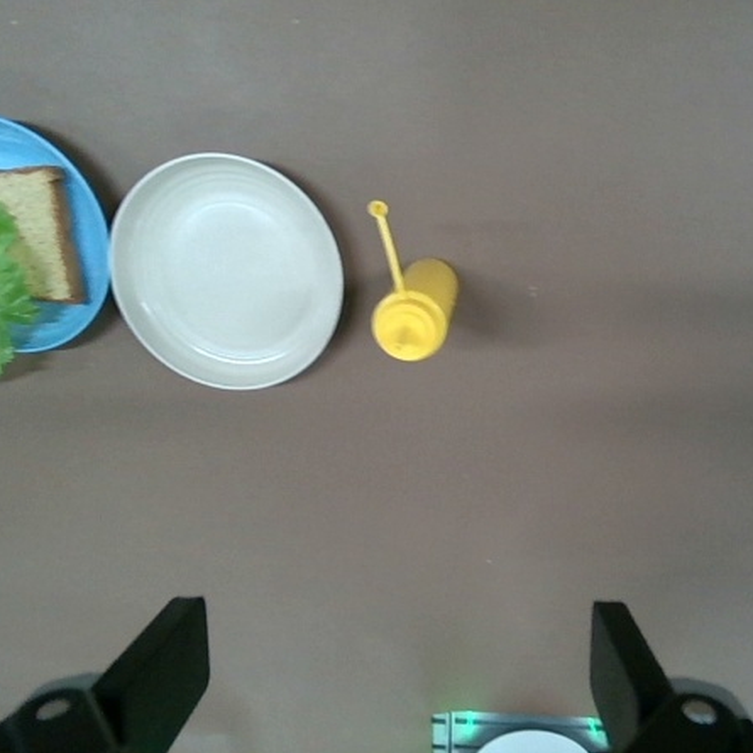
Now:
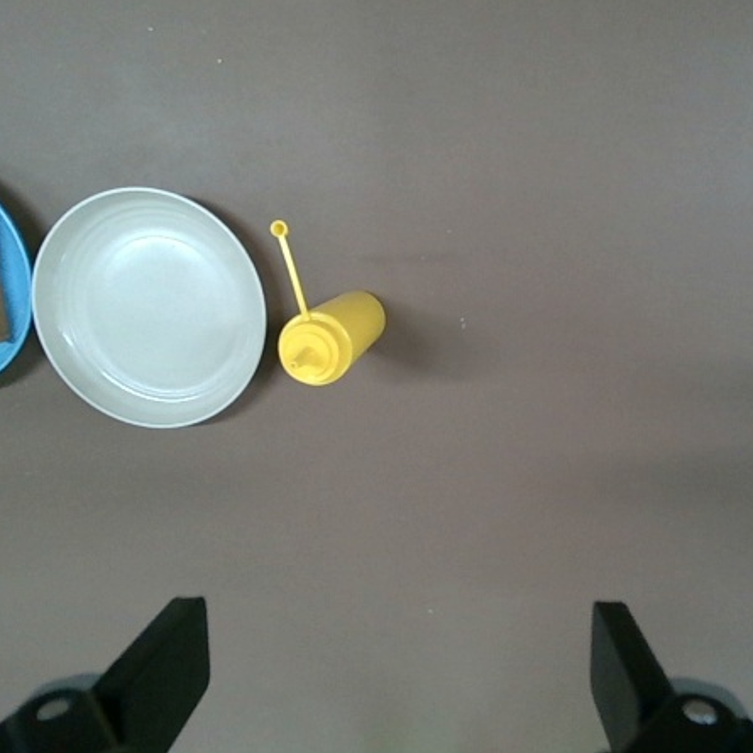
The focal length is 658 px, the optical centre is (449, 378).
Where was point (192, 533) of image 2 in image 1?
[263, 487]
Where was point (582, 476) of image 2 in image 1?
[642, 439]
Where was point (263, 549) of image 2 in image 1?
[332, 502]
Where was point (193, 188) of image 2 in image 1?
[269, 153]
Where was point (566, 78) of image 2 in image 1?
[651, 45]
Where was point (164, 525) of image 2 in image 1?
[237, 479]
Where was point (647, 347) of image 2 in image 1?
[713, 318]
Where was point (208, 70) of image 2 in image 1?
[284, 30]
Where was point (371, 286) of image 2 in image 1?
[444, 254]
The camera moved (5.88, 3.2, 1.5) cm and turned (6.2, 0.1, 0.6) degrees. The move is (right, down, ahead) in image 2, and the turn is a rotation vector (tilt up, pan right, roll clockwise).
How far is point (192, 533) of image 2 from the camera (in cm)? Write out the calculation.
Same point in image 1: (263, 487)
Lens distortion: small
Corrected for the turn = (263, 487) rotated by (-6.2, -0.1, -0.6) degrees = (259, 564)
Parallax in x = 259 - 192 = 67 px
Pixels from centre = 259 - 449 = -190 px
Depth = (focal length * move right - pixels from centre * move ahead) / parallax = (658 * 5.88 - (-190) * 1.5) / 67 = (3869.04 - (-285)) / 67 = 4154.04 / 67 = 62.0 cm
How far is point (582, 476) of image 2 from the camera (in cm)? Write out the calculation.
Same point in image 1: (642, 439)
Lens distortion: small
Corrected for the turn = (642, 439) rotated by (-6.2, -0.1, -0.6) degrees = (645, 510)
Parallax in x = 645 - 582 = 63 px
Pixels from centre = 645 - 449 = 196 px
Depth = (focal length * move right - pixels from centre * move ahead) / parallax = (658 * 5.88 - 196 * 1.5) / 63 = (3869.04 - 294) / 63 = 3575.04 / 63 = 56.7 cm
